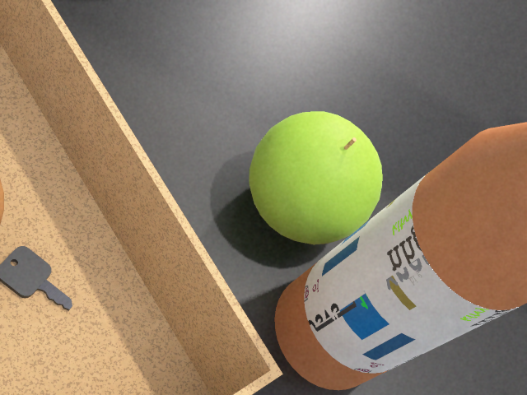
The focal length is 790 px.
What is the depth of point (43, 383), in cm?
40.5
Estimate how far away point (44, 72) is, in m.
0.453
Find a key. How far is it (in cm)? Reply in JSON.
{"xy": [30, 276], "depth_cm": 42.4}
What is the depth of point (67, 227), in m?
0.449
